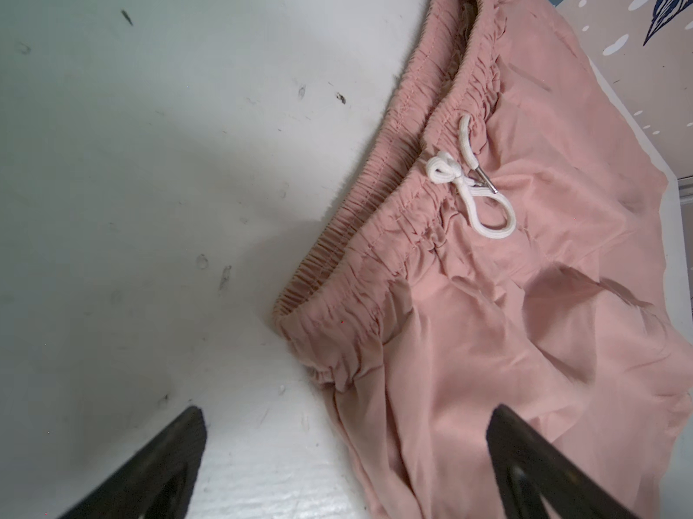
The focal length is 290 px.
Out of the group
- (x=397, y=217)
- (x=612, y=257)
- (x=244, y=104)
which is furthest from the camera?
(x=612, y=257)

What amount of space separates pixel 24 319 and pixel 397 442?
0.476ft

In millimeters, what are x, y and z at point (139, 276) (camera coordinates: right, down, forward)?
(-74, 6, 104)

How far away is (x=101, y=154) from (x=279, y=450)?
0.414ft

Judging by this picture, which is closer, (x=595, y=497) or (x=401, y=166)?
(x=595, y=497)

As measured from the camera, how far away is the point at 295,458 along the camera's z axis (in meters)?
0.129

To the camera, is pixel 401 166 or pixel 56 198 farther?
pixel 401 166

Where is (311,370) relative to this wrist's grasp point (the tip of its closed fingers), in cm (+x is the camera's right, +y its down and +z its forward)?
(-1.5, -0.1, 4.1)

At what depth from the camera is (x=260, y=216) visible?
12.9cm

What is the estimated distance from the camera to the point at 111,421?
97 millimetres

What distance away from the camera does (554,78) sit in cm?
27.3

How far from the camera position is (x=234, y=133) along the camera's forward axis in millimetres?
126

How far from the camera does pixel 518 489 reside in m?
0.083

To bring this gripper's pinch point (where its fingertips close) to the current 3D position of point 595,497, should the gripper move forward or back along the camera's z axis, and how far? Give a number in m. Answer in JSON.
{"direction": "back", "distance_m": 0.033}

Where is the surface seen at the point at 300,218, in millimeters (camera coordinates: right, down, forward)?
(-22, -18, 140)

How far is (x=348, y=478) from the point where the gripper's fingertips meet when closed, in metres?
0.067

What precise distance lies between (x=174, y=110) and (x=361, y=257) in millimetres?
98

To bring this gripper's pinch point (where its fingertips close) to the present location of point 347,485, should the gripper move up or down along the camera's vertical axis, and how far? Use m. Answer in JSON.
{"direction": "down", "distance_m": 0.051}

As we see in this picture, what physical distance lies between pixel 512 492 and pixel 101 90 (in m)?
0.180

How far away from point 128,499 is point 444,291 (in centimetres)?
15.0

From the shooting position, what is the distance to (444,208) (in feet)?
0.566

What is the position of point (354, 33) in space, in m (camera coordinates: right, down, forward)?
(0.005, -0.124, 0.169)

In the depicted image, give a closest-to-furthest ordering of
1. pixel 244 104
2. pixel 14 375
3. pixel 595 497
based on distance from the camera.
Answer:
pixel 595 497 < pixel 14 375 < pixel 244 104

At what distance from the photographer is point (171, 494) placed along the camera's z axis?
0.267 ft

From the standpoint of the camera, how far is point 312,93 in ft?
0.492

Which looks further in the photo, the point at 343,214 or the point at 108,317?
the point at 343,214
